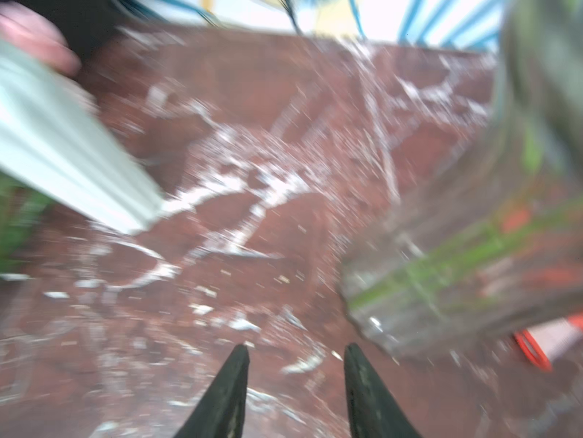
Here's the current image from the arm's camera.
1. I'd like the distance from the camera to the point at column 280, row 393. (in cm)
Around 20.2cm.
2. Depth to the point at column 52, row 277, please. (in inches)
Around 9.6in.
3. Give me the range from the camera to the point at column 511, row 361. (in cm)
Around 20.5cm.
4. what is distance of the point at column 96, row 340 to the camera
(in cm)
Around 22.1cm.
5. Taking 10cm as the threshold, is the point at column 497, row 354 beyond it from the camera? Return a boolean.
True
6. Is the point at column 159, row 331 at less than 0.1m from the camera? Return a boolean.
False
